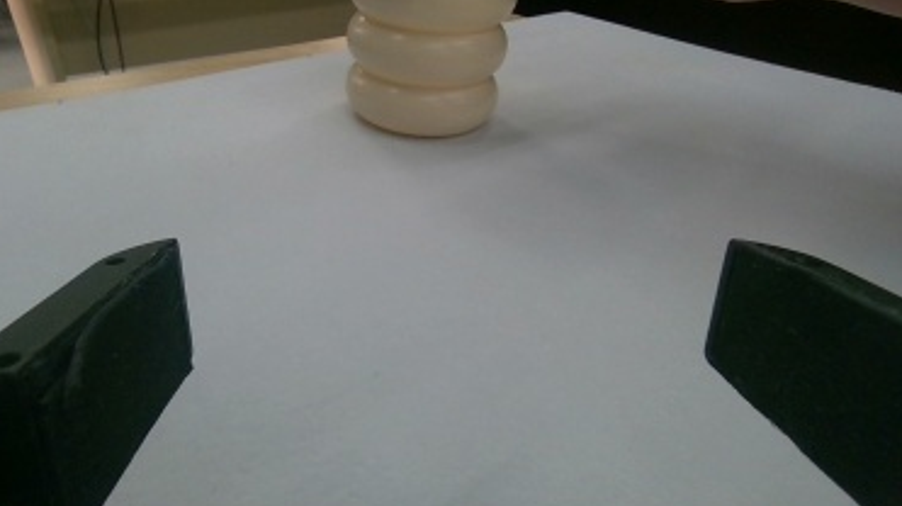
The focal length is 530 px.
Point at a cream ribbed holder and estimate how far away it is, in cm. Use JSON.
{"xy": [436, 1], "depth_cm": 28.7}
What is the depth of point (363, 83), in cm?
33.4
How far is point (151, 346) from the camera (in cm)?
7.8
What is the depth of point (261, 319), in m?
0.201
